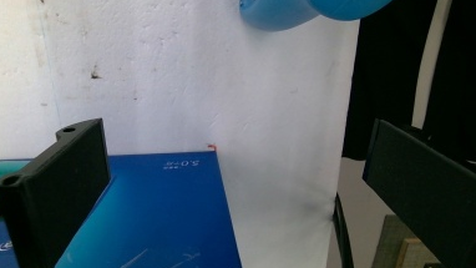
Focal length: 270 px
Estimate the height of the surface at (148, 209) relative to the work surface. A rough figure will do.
10 cm.
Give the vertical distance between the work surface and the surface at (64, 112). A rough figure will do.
0 cm.
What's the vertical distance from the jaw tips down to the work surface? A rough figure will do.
16 cm.
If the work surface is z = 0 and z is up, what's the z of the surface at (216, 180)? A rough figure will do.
6 cm.
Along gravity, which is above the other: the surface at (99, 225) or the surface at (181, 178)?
The surface at (99, 225).
